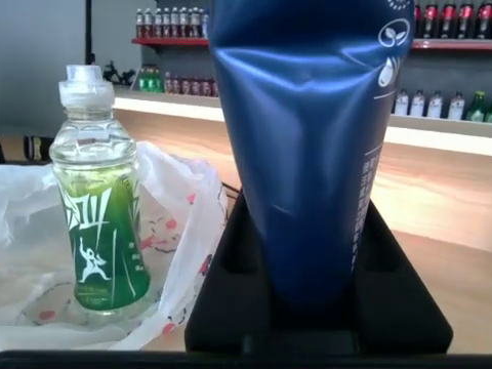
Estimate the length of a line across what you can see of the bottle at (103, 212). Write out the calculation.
Actual size ≈ 23.1 cm
Opposite edges: (78, 66), (122, 319)
Size in pixels = √((122 − 78)² + (319 − 66)²) = 257 px
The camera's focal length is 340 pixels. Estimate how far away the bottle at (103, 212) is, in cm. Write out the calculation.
Depth = focal length × actual size / size in pixels = 340 × 23.1 / 257 = 30.6 cm
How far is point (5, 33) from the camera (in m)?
0.575
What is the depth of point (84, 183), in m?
0.285
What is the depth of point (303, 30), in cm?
4.9
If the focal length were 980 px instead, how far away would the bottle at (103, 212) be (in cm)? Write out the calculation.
Depth = focal length × actual size / size in pixels = 980 × 23.1 / 257 = 88.1 cm
